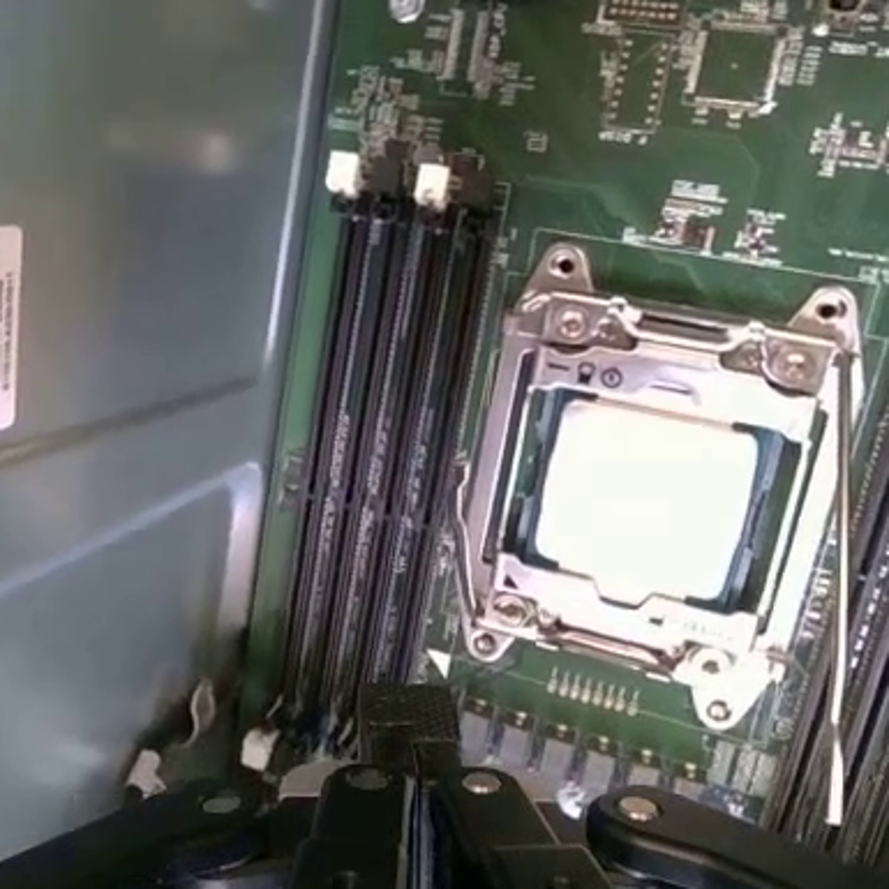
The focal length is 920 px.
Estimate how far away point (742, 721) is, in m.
0.210
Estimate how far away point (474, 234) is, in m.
0.200
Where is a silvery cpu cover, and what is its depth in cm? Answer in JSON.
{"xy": [668, 345], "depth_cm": 19.6}
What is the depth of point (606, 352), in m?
0.198
